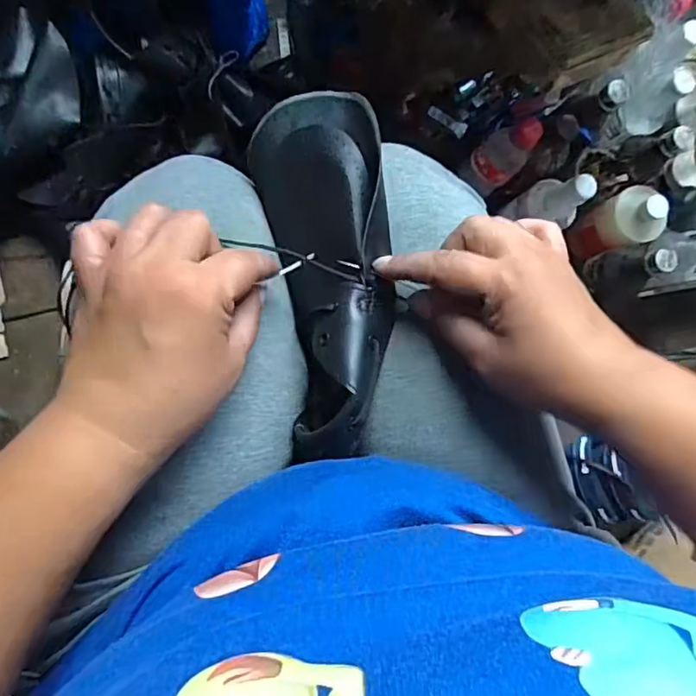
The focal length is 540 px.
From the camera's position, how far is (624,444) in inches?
10.29

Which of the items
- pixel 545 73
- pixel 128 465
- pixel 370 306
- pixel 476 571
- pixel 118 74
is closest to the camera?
pixel 476 571

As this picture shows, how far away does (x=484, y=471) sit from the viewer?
317 mm

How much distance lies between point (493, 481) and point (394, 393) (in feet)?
0.252

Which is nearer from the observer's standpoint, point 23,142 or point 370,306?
point 370,306

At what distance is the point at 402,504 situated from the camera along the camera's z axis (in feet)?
0.877

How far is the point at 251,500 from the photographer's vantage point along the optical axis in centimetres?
27.9

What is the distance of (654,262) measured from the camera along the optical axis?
64.2 centimetres

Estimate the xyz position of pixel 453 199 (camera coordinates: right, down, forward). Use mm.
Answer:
(67, -94, 346)

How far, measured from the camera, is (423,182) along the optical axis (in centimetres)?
34.1

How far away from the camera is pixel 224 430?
0.304m

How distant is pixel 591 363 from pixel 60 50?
612 mm

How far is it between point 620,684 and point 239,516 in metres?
0.183

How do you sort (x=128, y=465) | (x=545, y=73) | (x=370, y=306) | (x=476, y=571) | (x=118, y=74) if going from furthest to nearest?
(x=118, y=74) > (x=545, y=73) > (x=370, y=306) > (x=128, y=465) > (x=476, y=571)

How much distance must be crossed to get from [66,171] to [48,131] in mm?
43

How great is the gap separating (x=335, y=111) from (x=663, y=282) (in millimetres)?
597

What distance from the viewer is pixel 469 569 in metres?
0.195

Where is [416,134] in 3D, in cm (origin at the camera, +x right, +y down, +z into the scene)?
(9.5, -29.6, 75.4)

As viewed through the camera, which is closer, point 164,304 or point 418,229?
point 164,304

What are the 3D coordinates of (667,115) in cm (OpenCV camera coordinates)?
(42.1, -30.7, 71.8)

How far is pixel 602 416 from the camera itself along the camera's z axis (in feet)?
0.865

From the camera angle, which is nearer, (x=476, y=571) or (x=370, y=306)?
(x=476, y=571)

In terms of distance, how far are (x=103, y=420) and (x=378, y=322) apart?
157mm
